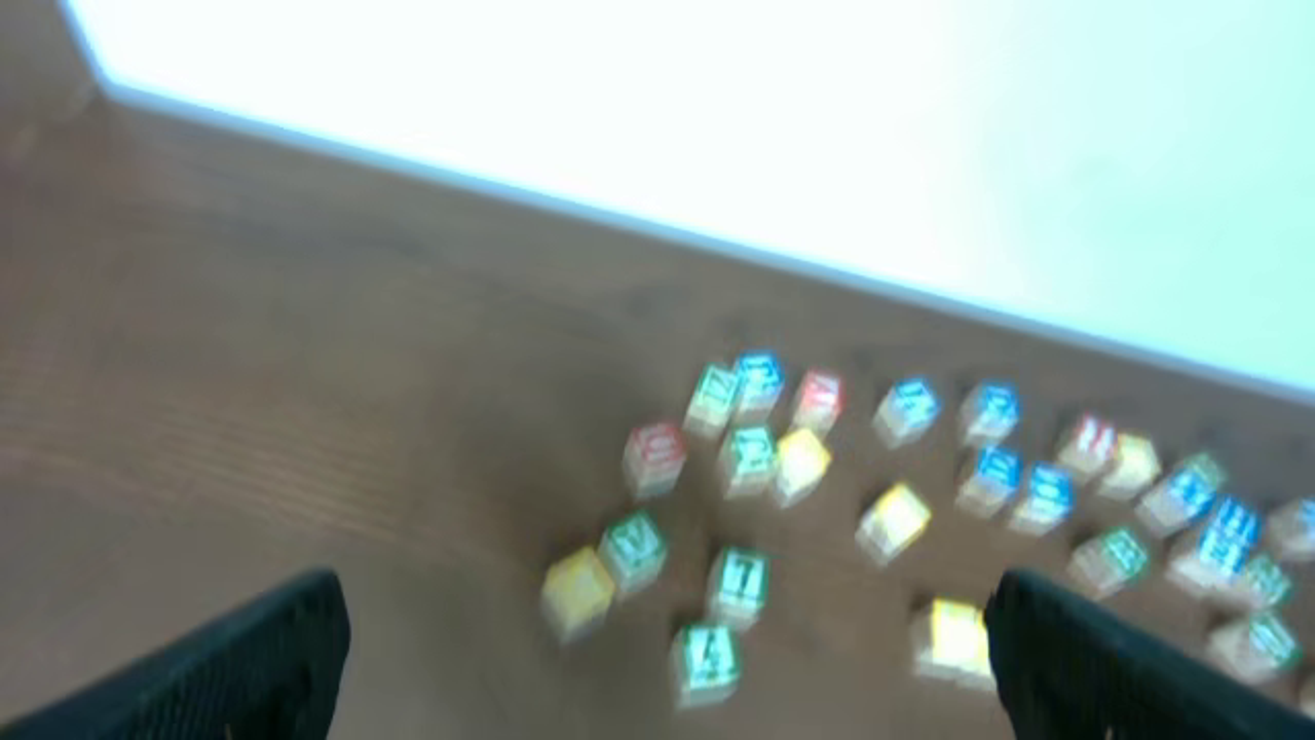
the blue-edged cube at (911,408) width, estimated (millimetres)	54
